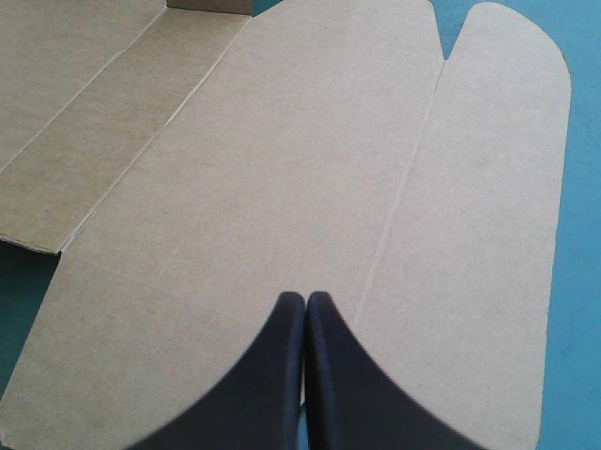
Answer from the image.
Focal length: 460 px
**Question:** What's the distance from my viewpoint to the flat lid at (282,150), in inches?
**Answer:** I'd estimate 13.6 inches.

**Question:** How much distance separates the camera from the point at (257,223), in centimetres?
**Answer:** That's 30.6 centimetres.

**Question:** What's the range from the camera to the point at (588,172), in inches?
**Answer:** I'd estimate 12.8 inches.

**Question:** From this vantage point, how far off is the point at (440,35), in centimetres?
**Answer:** That's 42.3 centimetres.

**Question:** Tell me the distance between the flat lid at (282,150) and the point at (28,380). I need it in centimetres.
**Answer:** The distance is about 21.1 centimetres.

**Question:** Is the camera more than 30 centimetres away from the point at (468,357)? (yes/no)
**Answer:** no

